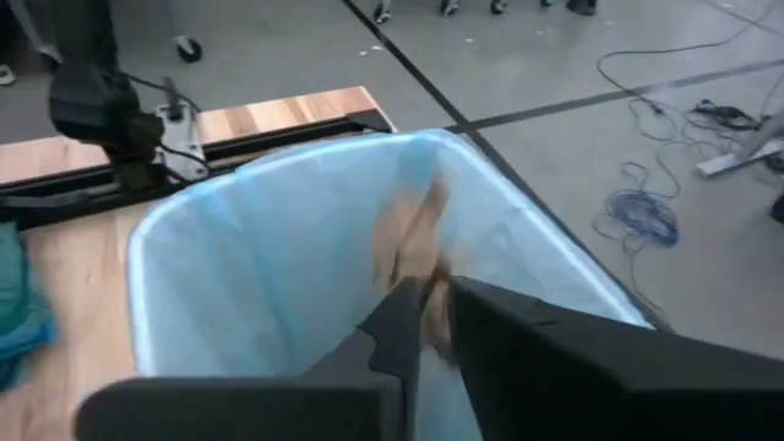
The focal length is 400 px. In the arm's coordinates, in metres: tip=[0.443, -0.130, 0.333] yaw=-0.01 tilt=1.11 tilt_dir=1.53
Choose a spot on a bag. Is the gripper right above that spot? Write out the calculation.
Bag: pixel (282, 265)
Where the gripper would land: below the picture
Offset right in the picture: about -0.069 m
Offset up in the picture: about 0.079 m
Picture right, in the arm's axes = (cos(yaw), sin(yaw)) = (cos(-0.01), sin(-0.01)) = (1.000, -0.010)
Picture up, in the arm's axes = (-sin(yaw), cos(yaw)) = (0.010, 1.000)
Move = offset right * picture right + offset up * picture up = -0.069 * (1.000, -0.010) + 0.079 * (0.010, 1.000) = (-0.068, 0.080) m
Target = tip + move = (0.443, -0.130) + (-0.068, 0.080) = (0.375, -0.050) m
Distance to move = sqrt((-0.068)^2 + 0.080^2) = 0.105 m
Lined up (within 0.02 m)? 0.105 >= 0.02, so no
